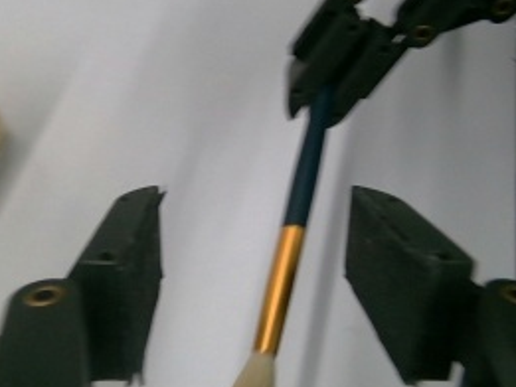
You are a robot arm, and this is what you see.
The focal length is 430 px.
Question: Give the 3D distance separating the paintbrush near (303, 170) and the surface at (249, 269).
A) 16.0 cm
B) 27.5 cm
C) 9.3 cm
D) 47.4 cm
Answer: C) 9.3 cm

Question: Depth check: is the paintbrush near (303, 170) in front of the surface at (220, 46) from the camera's point of view?
A) No
B) Yes
Answer: B) Yes

Question: What distance separates the surface at (422, 243) from the camera?
A) 5.4 cm
B) 2.5 cm
C) 7.9 cm
D) 3.7 cm
Answer: C) 7.9 cm

Question: Please report the distance between the lens and the surface at (287, 20).
A) 63.2 cm
B) 137.6 cm
C) 13.3 cm
D) 29.0 cm
Answer: D) 29.0 cm

Question: Give me the depth of the surface at (457, 235).
A) 23.1 cm
B) 14.0 cm
Answer: A) 23.1 cm

Question: Does the surface at (410, 370) fall at a range of less than 5 cm from the camera?
A) Yes
B) No
Answer: B) No

Question: Let me know the depth of the surface at (249, 269).
A) 55.4 cm
B) 13.8 cm
C) 21.9 cm
D) 34.9 cm
Answer: C) 21.9 cm

Question: What's the distance between the surface at (422, 243) and the surface at (287, 20)?
A) 11.8 cm
B) 5.7 cm
C) 51.1 cm
D) 24.5 cm
Answer: D) 24.5 cm

